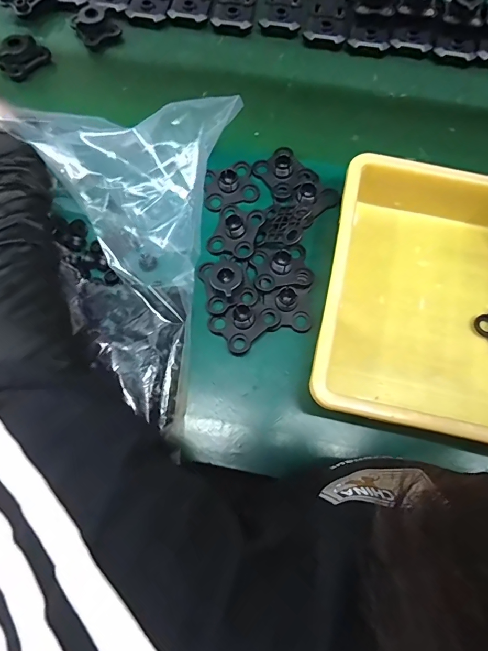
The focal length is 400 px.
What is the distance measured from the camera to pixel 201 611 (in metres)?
0.13

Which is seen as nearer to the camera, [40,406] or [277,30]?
[40,406]

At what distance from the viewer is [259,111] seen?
48.2cm

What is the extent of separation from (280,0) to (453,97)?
0.846ft

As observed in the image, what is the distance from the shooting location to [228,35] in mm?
526

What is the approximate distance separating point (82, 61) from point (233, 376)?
0.46 m

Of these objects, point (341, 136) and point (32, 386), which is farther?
point (341, 136)

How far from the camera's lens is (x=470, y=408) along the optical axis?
37.6cm

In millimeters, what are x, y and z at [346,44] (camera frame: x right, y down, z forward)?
(132, -360, 517)

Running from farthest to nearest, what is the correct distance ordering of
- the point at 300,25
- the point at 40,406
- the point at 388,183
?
the point at 300,25 > the point at 388,183 > the point at 40,406

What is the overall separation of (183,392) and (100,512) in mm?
211

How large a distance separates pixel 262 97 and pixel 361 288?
10.52 inches

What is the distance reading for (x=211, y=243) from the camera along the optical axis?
42.5 centimetres

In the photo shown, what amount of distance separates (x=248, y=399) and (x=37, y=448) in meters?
0.22

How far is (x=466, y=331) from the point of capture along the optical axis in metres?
0.40

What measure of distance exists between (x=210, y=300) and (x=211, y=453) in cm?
14.6

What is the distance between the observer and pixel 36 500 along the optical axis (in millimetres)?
171

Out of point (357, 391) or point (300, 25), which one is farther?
point (300, 25)

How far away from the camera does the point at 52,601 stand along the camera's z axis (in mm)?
138

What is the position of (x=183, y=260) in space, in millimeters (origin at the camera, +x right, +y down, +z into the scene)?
(-62, -66, 411)

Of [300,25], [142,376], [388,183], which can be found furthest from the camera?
[300,25]

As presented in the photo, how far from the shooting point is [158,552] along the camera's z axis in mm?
153

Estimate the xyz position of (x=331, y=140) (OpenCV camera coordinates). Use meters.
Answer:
(0.105, -0.220, 0.481)
